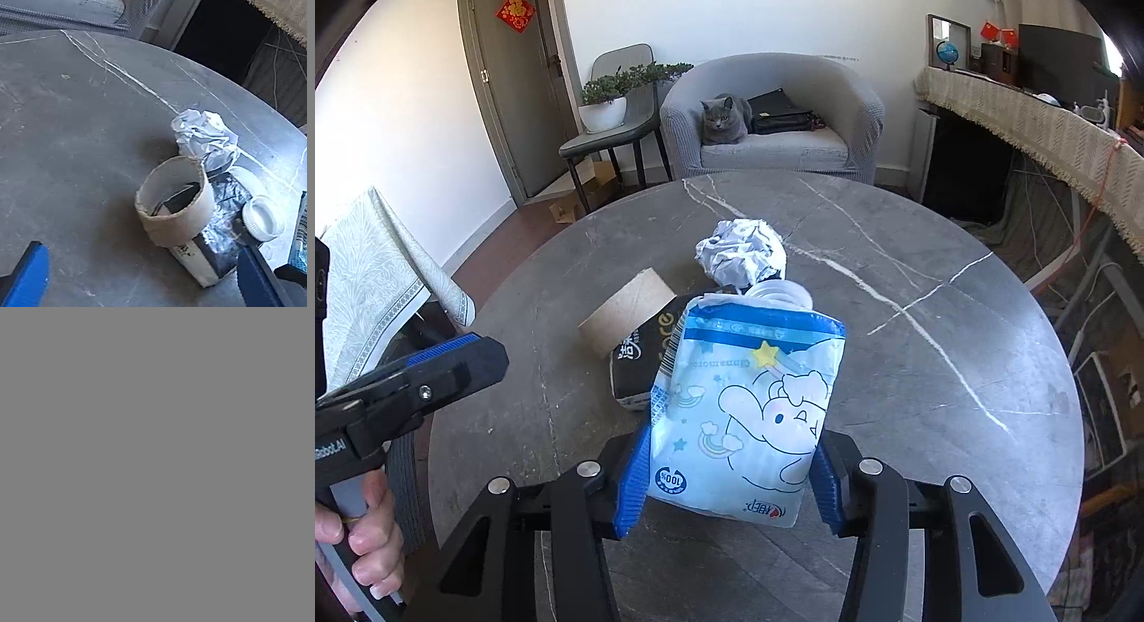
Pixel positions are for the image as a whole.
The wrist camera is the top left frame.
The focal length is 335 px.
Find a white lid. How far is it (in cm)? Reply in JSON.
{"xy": [262, 217], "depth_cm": 20.5}
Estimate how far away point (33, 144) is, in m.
0.21
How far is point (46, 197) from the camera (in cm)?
18.2
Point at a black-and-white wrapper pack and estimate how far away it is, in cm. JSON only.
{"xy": [213, 242], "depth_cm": 17.8}
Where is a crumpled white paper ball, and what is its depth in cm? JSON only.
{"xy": [208, 139], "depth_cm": 24.0}
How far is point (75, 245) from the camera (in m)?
0.17
